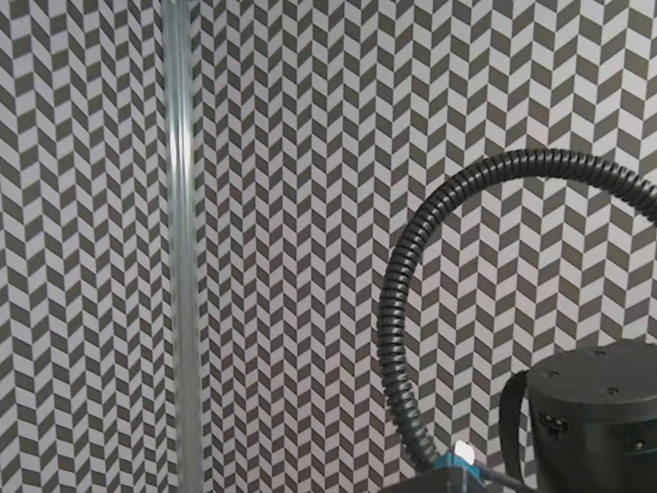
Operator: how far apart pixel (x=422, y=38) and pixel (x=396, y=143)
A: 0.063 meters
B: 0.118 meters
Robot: B
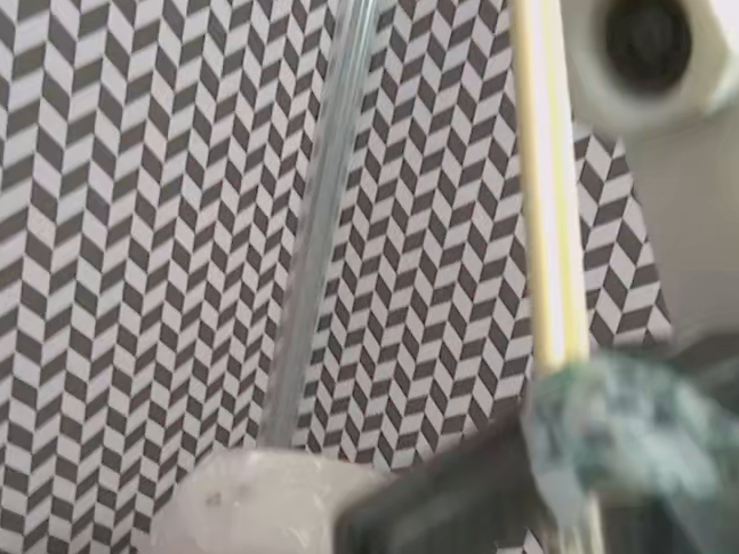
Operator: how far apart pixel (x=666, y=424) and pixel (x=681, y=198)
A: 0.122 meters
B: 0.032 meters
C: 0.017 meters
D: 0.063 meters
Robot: D
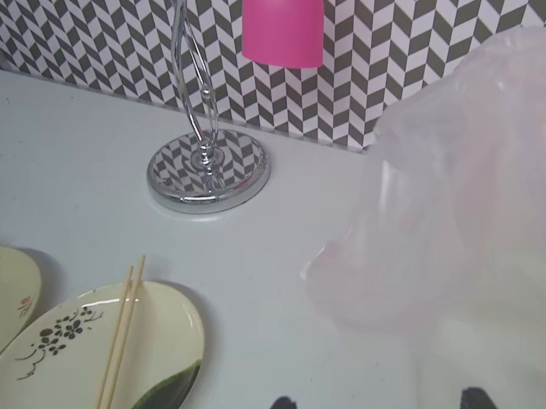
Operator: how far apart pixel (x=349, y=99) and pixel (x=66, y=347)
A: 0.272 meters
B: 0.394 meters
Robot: B
